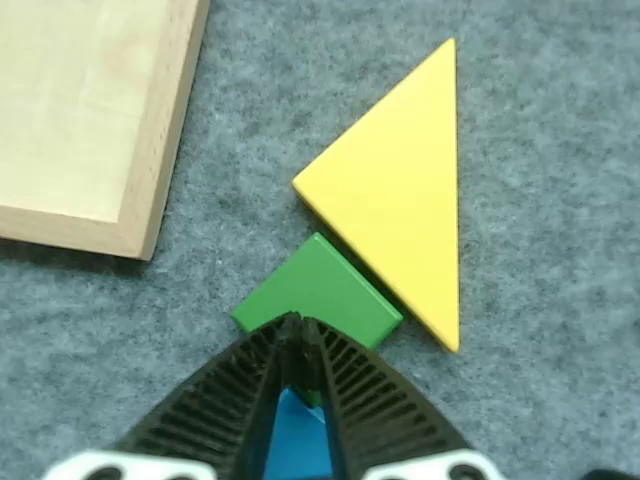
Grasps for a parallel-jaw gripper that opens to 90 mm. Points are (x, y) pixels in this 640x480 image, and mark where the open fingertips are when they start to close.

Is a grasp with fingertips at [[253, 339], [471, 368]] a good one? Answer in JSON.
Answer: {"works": false, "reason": "finger_hits_object"}

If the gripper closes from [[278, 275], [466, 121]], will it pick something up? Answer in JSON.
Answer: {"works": false, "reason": "finger_hits_object"}

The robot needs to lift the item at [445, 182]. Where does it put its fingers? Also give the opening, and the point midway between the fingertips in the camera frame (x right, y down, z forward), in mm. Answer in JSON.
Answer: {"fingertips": [[268, 189], [484, 251]], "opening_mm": 68, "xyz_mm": [13, -6, 137]}

